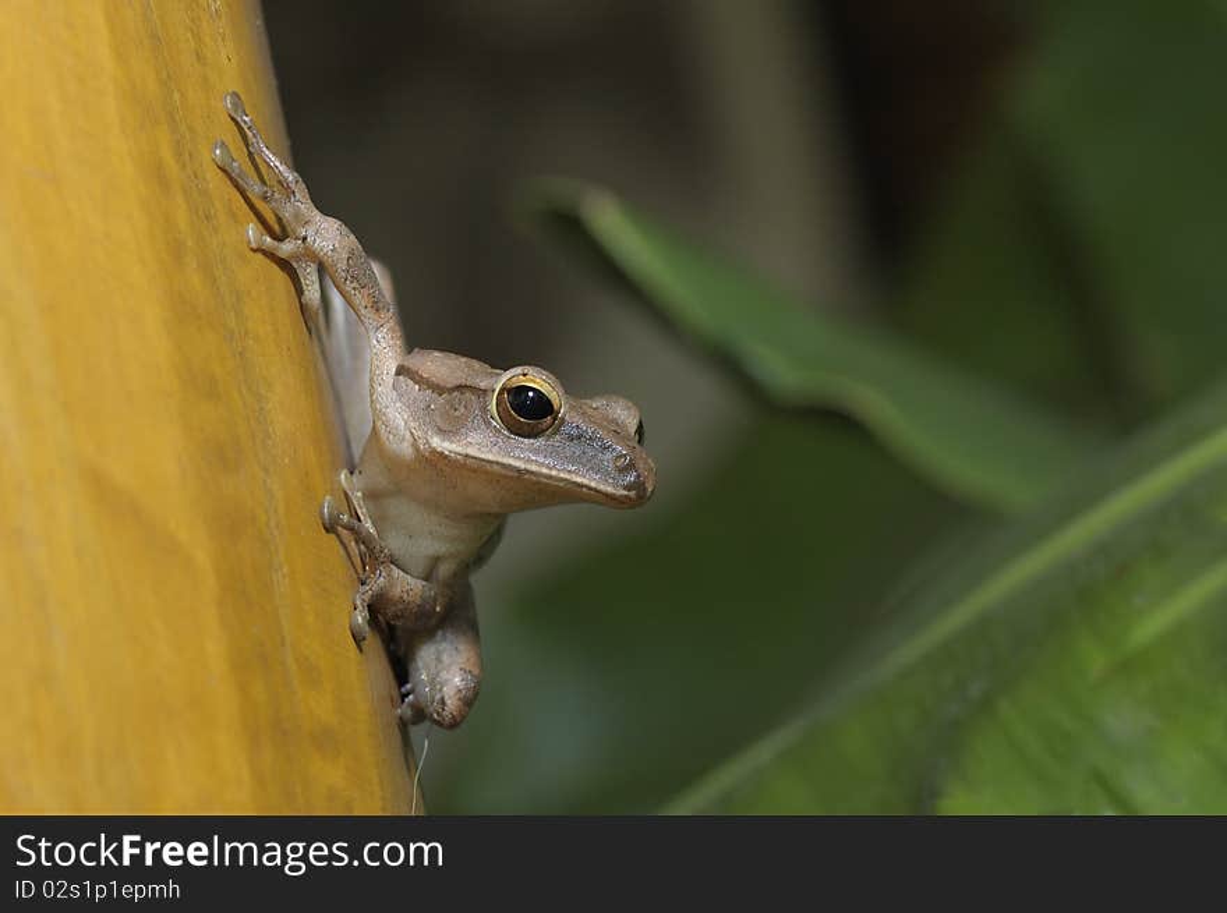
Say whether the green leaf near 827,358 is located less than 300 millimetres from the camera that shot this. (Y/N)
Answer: Y.
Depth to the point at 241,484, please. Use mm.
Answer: About 118 millimetres.
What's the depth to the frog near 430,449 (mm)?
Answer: About 164 millimetres.
